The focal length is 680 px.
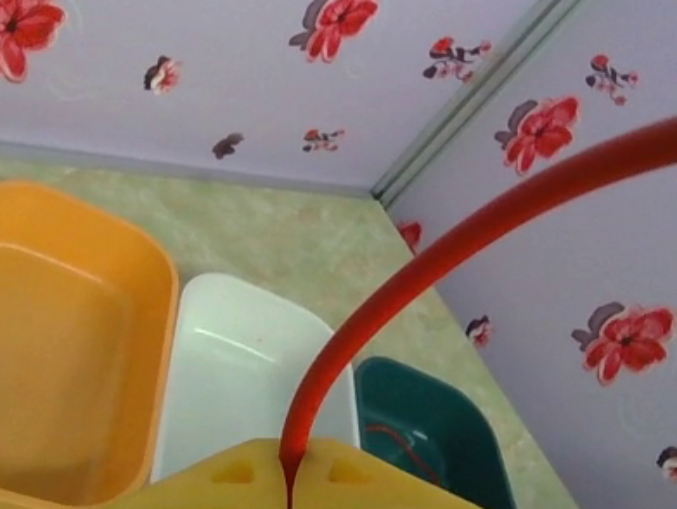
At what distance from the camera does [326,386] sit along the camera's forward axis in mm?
84

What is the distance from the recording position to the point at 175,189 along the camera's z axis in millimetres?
710

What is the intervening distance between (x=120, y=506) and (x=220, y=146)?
2.410 feet

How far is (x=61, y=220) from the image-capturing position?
1.702ft

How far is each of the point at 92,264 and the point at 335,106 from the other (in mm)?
392

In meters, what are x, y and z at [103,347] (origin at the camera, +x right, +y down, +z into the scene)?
(-0.183, 0.072, 0.520)

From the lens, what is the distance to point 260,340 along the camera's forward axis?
0.61 meters

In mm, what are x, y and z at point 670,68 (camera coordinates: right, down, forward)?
(373, -210, 785)

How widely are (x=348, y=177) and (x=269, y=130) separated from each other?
0.20 m

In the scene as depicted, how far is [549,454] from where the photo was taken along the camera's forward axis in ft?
2.86

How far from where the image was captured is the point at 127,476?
410 millimetres

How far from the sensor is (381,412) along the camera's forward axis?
663 millimetres

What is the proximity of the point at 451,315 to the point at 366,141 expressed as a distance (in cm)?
25.6

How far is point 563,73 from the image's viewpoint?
0.86 metres

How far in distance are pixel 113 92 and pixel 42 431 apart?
13.38 inches

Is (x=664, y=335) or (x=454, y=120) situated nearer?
(x=664, y=335)

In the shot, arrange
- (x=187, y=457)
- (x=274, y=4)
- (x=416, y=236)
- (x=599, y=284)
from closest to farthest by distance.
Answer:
(x=187, y=457), (x=274, y=4), (x=599, y=284), (x=416, y=236)

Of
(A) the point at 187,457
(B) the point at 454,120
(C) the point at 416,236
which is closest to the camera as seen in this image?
(A) the point at 187,457

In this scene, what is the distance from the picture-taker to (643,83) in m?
0.81

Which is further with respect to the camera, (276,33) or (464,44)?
(464,44)

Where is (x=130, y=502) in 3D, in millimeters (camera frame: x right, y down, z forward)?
(-22, 27, 73)

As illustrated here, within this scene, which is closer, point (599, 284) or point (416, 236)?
point (599, 284)

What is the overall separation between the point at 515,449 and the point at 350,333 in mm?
756
